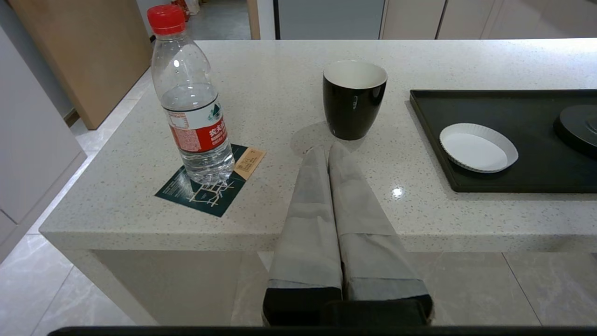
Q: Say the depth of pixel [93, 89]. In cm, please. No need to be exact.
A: 202
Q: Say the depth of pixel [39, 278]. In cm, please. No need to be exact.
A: 123
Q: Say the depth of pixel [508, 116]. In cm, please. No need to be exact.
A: 52
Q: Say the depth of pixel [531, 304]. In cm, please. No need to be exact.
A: 111
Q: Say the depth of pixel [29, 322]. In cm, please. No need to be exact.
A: 111
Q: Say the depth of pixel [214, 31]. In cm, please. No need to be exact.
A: 359
